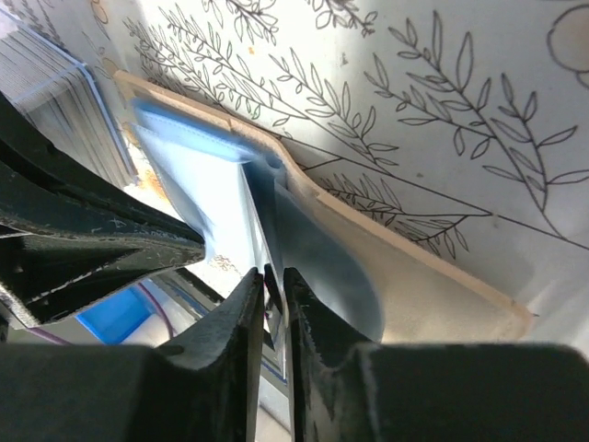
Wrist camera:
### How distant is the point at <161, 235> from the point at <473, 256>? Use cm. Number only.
12.5

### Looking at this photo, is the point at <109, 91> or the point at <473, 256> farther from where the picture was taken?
point at <109, 91>

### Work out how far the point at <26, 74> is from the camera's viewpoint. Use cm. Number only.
18.0

